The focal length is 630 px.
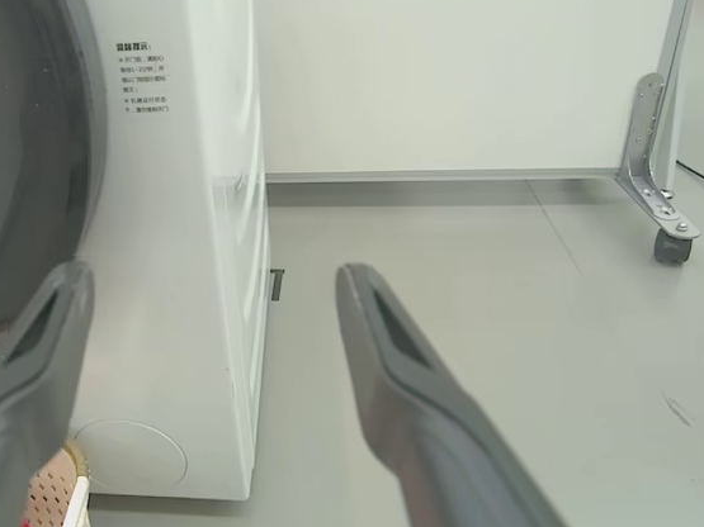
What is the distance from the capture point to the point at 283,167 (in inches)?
40.85

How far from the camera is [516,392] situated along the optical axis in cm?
76.0

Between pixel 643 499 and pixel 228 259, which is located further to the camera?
pixel 643 499

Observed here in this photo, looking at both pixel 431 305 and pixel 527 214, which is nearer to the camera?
pixel 431 305

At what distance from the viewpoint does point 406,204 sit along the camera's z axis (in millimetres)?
1131

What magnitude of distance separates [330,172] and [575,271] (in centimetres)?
38.5

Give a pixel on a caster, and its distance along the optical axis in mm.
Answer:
(671, 245), 967 mm

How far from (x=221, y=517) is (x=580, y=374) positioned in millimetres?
446

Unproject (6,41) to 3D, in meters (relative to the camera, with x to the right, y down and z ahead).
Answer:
(-0.181, -0.121, 0.299)

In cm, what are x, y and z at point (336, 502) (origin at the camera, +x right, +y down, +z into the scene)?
(-1.5, 23.0, 60.9)

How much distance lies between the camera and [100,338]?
0.45 metres

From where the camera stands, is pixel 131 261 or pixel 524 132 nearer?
pixel 131 261

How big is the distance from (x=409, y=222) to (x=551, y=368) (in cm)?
36.5

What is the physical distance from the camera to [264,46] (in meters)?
0.92

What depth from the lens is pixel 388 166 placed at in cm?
104.7

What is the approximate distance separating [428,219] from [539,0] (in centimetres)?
35.0

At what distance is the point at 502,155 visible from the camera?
1.05 meters

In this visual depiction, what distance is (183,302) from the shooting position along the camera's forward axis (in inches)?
17.27
